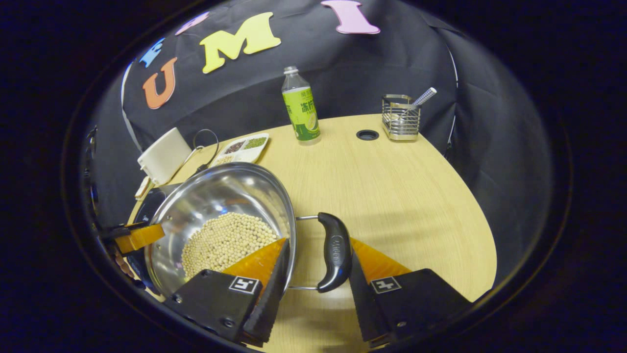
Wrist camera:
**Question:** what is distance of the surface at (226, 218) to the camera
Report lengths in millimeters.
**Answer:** roughly 220 mm

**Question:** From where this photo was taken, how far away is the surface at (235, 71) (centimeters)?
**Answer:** roughly 42.4 cm

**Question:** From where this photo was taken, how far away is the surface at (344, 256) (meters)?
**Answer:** roughly 0.100 m

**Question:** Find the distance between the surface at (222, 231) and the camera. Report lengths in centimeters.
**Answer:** roughly 20.1 cm

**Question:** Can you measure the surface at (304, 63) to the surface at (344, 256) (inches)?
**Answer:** roughly 25.0 in

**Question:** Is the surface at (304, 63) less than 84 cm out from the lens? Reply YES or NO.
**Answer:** YES

